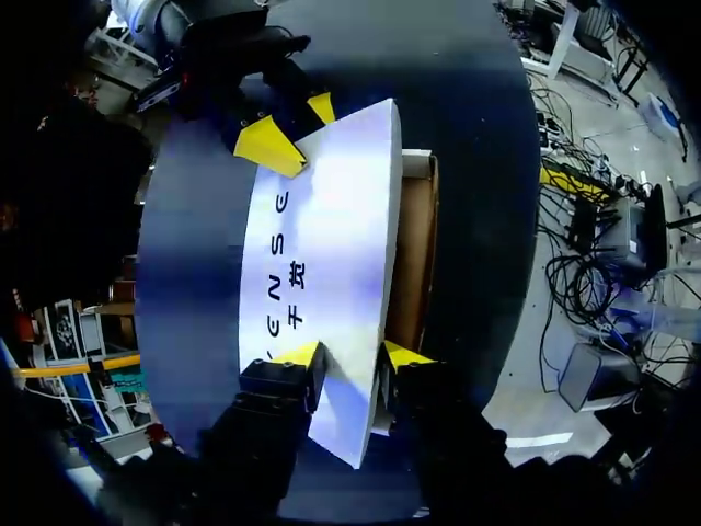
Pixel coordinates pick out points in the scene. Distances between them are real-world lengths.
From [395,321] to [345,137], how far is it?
10.6cm

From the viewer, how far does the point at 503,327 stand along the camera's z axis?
0.143m

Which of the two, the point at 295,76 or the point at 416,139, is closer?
the point at 295,76

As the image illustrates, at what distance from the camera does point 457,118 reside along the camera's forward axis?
6.27 inches

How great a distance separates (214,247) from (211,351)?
0.450 ft

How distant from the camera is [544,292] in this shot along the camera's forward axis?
2.065 feet

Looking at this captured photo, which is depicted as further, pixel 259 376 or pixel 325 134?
pixel 325 134

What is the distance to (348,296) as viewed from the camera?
0.330 feet

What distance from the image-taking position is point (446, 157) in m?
0.163

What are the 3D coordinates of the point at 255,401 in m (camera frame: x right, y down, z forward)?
(-0.033, 0.049, 0.063)

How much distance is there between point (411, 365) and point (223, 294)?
0.758 feet

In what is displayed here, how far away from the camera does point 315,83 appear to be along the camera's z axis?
0.117 meters

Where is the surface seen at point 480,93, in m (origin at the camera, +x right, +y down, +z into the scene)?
(0.120, -0.153, 0.151)

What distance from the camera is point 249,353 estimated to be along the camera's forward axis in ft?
0.528

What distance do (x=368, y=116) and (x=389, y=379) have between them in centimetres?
11.8

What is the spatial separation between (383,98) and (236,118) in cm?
15.1

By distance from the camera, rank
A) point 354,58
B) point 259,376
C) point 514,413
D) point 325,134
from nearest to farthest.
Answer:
point 259,376
point 325,134
point 354,58
point 514,413

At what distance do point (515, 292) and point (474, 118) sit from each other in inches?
5.81

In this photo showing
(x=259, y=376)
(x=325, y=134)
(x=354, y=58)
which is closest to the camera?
(x=259, y=376)

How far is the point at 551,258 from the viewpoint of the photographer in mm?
625

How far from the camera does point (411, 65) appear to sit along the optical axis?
17.3cm

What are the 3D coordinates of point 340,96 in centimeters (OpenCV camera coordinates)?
(-1.3, -16.6, 19.8)

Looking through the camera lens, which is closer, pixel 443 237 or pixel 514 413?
pixel 443 237
